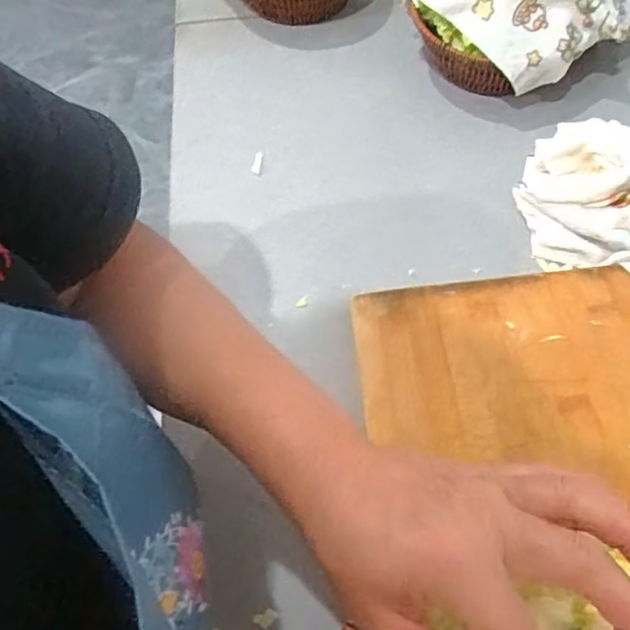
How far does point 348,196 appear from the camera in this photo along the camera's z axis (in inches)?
20.78

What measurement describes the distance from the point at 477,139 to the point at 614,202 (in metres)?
0.140

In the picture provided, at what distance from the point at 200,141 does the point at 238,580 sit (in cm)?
37.7

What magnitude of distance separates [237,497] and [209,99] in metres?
0.392

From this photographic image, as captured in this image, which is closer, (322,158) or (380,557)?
(380,557)

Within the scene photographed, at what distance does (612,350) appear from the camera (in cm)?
41.3

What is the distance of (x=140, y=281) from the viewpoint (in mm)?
304

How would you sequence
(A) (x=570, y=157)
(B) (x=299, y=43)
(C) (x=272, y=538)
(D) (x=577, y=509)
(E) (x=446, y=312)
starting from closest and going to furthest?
1. (D) (x=577, y=509)
2. (C) (x=272, y=538)
3. (E) (x=446, y=312)
4. (A) (x=570, y=157)
5. (B) (x=299, y=43)

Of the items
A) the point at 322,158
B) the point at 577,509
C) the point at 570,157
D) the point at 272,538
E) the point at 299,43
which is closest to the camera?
the point at 577,509

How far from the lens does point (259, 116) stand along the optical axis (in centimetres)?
58.5

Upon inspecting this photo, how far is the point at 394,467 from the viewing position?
263 mm

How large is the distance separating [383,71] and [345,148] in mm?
110

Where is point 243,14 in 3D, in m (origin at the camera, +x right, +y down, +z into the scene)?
(-0.081, -0.340, 0.663)

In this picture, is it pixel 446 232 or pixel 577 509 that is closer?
pixel 577 509

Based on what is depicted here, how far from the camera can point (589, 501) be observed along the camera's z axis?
23.3cm

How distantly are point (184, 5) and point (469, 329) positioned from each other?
1.653 ft

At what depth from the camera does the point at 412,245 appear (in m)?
0.491

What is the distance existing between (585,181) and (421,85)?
0.659ft

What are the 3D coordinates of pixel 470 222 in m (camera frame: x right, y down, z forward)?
(0.131, -0.078, 0.494)

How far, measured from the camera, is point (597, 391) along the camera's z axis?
400 millimetres

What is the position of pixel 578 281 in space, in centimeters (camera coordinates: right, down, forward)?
(19.9, -2.5, 44.2)

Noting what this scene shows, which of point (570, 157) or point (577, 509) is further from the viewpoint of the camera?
point (570, 157)

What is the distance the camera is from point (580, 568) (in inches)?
8.65
